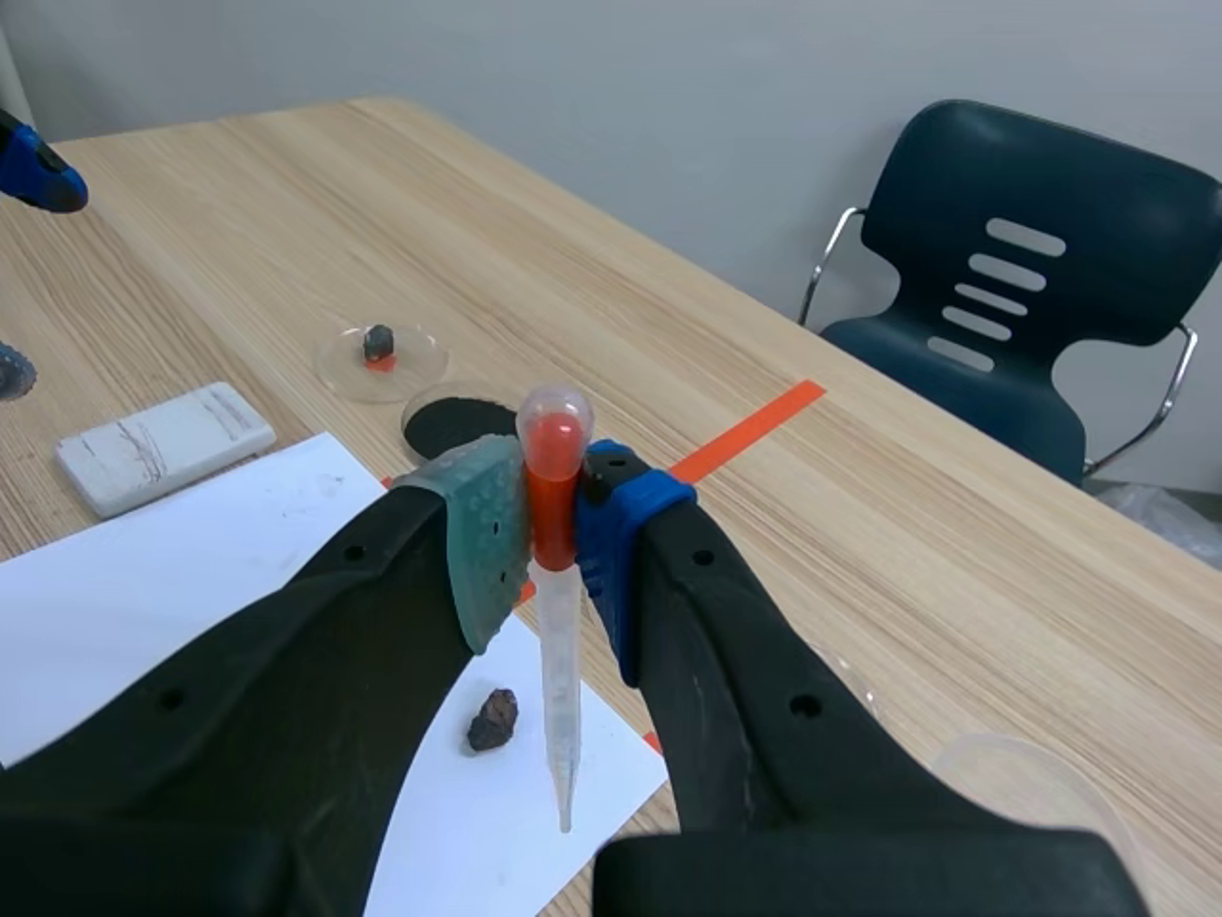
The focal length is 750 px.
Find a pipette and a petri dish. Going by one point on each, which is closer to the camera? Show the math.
Pipette: at (554, 419), depth ≈ 11.8 cm
Petri dish: at (388, 381), depth ≈ 52.1 cm
Comparison: 11.8 < 52.1
Closer to the camera: pipette
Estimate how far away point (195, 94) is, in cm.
114.4
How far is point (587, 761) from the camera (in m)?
0.35
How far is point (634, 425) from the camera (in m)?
0.53
